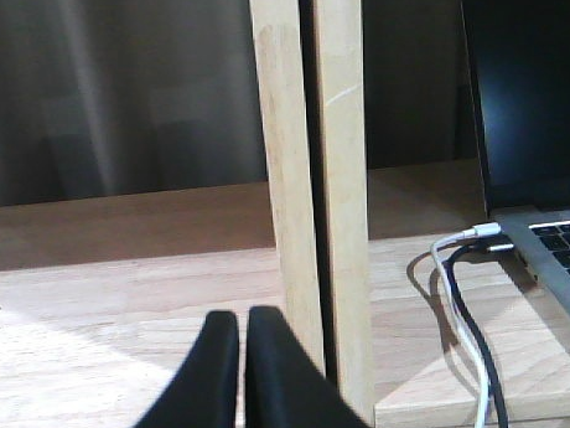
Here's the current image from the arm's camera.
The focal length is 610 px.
### Checking: how far is pixel x=394, y=185 from my camera right now? Roughly is fine.
~56 centimetres

### Estimate the distance that separates pixel x=433, y=241 and pixel x=68, y=354. Roughly is fine.
~27 centimetres

### Which one is deeper in the image, pixel x=68, y=354 or pixel x=457, y=210?
pixel x=457, y=210

### Check if pixel x=17, y=99 is closer to camera than pixel x=433, y=241.
no

### Can you tell how far pixel x=534, y=253 is from the camera? Roughly is fine.
~42 centimetres

### Tell me the distance from the camera to pixel x=223, y=8. Roughly is fine.
~60 centimetres

